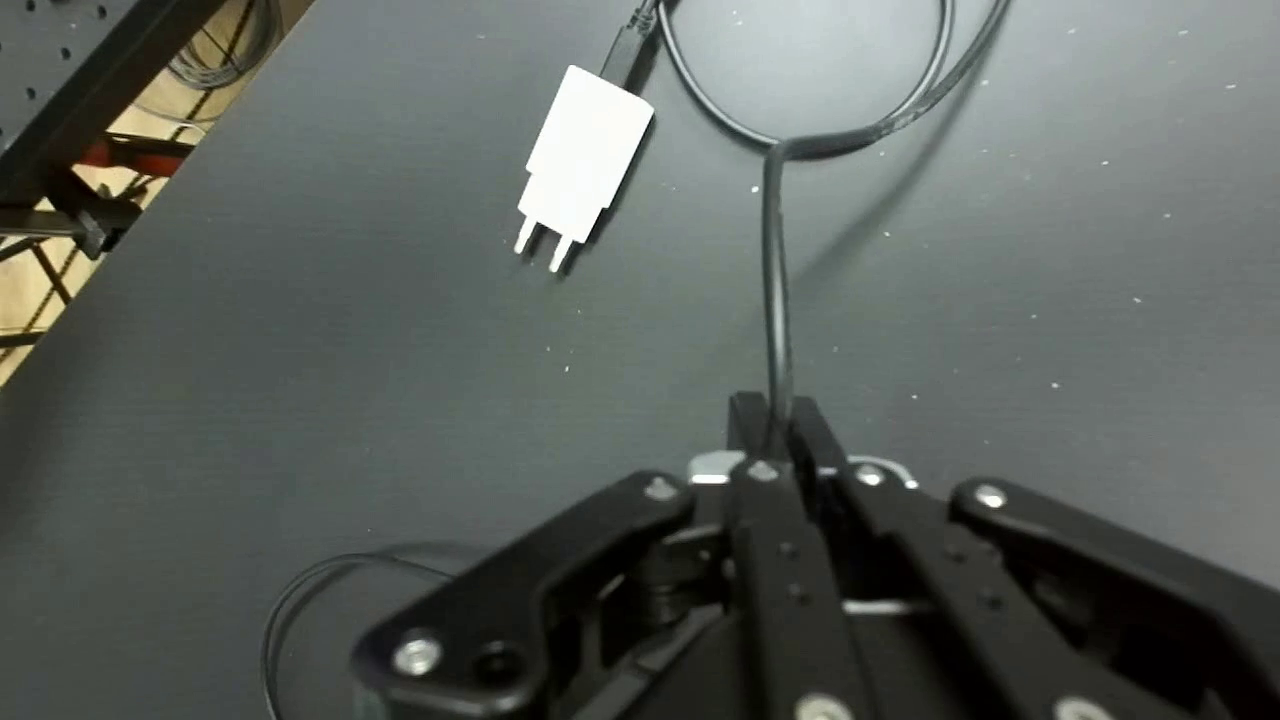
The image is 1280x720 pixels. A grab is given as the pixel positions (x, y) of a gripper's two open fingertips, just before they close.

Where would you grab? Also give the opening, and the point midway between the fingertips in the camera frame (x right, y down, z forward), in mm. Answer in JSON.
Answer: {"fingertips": [[518, 142], [637, 207]], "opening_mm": 64, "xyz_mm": [-30, -87, 337]}

